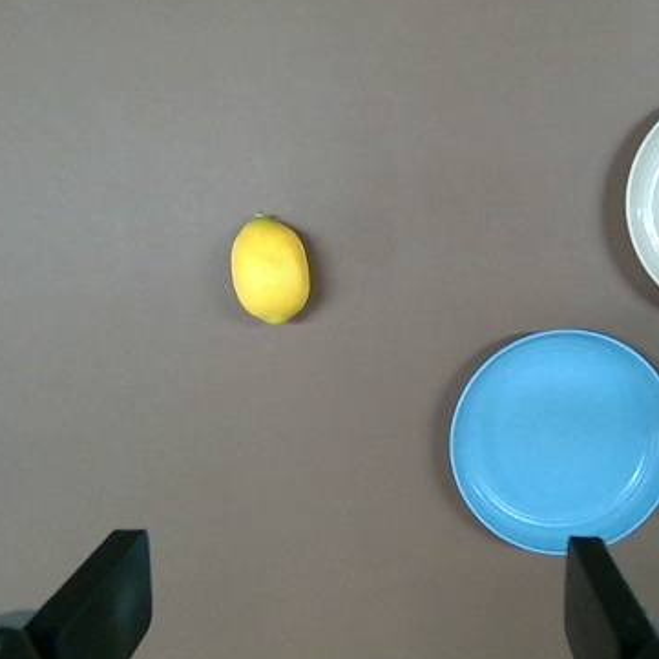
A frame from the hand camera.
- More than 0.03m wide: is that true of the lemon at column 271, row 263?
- yes
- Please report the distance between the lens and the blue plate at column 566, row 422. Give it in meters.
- Estimated at 0.625m.
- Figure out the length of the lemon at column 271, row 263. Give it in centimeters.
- close to 8.8cm
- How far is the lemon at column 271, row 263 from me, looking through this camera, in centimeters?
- Around 56.3cm.
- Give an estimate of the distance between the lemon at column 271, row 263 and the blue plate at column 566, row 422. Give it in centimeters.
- Around 29.1cm, point to point.
